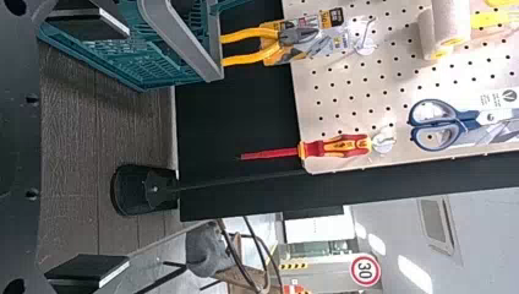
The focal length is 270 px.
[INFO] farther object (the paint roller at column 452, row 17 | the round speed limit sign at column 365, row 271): the round speed limit sign
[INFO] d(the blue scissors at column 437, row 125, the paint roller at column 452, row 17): 0.152 metres
